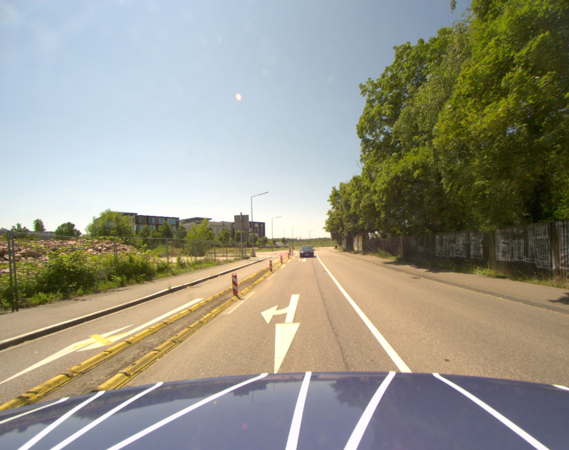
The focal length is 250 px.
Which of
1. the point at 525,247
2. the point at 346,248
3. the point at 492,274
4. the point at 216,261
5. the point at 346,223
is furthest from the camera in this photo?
the point at 346,248

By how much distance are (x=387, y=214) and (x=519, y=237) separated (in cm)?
693

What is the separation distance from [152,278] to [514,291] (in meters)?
14.6

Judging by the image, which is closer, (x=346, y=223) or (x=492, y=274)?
(x=492, y=274)

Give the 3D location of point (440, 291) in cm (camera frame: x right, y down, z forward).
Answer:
(539, 226, 783)

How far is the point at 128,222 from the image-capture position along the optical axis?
52.6 meters

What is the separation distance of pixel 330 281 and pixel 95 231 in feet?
171

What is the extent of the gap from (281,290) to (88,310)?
5.65 metres

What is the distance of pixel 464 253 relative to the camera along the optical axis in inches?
450

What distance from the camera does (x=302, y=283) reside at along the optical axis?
10.6 m

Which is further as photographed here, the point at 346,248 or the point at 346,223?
the point at 346,248

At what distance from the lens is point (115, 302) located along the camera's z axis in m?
8.20

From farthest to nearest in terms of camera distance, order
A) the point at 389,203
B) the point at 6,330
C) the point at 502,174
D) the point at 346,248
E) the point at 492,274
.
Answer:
the point at 346,248, the point at 389,203, the point at 492,274, the point at 502,174, the point at 6,330

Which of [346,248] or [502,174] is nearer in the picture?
[502,174]

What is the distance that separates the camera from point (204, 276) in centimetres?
1435

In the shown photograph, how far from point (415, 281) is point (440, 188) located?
5.13 metres

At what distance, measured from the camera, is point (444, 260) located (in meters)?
13.2

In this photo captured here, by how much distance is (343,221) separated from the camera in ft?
118

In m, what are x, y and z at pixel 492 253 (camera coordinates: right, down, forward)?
(8.80, 1.19, 9.48)

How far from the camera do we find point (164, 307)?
7.59 meters

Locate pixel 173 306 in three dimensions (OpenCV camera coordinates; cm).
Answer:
(-329, 248, 765)

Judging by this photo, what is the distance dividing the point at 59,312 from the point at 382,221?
15602 mm

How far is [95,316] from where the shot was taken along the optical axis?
6.63m
